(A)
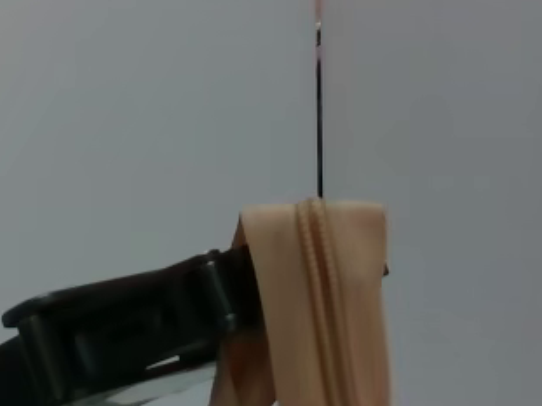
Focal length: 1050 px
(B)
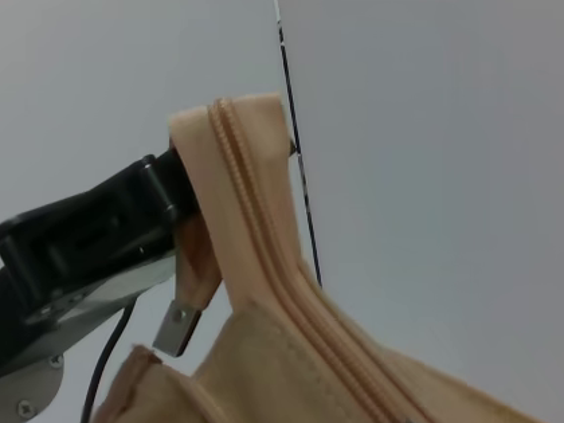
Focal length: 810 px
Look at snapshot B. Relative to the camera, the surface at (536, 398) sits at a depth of 25.9 inches.
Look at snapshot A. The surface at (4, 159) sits 30.9 inches from the camera.
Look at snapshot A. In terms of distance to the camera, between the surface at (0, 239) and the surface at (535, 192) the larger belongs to the surface at (0, 239).
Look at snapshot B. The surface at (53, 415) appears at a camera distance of 31.5 inches.
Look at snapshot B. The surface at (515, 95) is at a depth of 23.5 inches.
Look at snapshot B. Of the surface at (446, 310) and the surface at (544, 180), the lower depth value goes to the surface at (544, 180).
